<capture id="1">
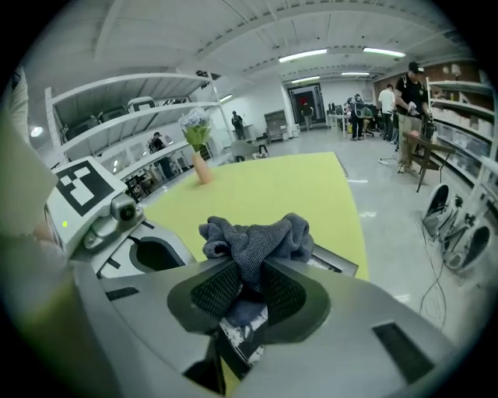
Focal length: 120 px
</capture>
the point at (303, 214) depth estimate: 0.6 feet
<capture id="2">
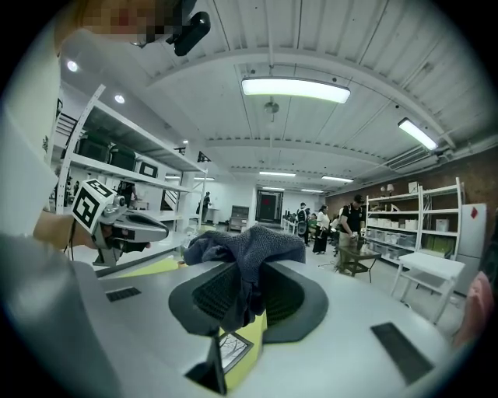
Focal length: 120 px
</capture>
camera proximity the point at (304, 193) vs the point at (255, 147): The point at (255, 147)
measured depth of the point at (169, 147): 4.0 feet
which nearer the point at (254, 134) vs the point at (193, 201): The point at (254, 134)
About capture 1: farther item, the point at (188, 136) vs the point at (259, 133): The point at (259, 133)
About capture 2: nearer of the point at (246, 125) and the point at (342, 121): The point at (342, 121)
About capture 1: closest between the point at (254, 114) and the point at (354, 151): The point at (354, 151)
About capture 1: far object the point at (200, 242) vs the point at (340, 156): The point at (340, 156)
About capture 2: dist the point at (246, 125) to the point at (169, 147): 5.2 feet
